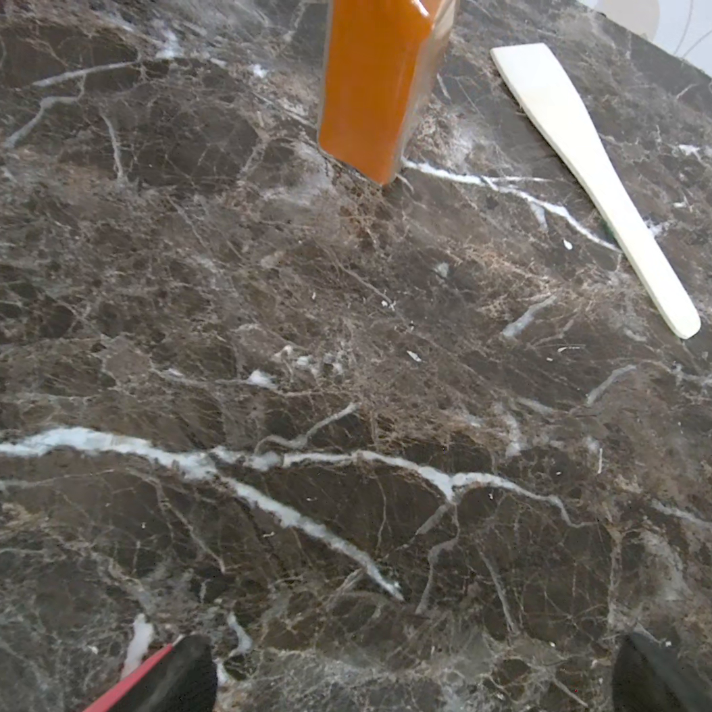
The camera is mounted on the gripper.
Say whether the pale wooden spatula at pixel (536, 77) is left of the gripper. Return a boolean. False
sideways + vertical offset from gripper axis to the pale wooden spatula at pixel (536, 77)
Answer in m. right 0.082, up 0.132
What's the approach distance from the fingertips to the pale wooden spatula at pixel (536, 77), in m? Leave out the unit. 0.292
